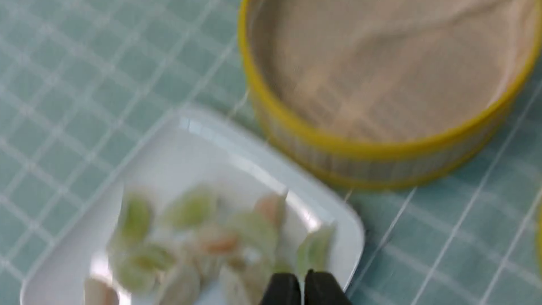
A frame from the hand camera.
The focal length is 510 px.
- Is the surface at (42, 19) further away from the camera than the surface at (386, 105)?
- yes
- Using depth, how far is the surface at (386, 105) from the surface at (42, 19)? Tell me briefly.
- About 17 in.
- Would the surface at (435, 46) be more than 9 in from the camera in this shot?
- yes
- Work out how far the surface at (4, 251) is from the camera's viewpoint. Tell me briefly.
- Roughly 20 in.
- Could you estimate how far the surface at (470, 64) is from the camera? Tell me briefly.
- I'd say 19 in.
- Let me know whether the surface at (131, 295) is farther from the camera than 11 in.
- yes
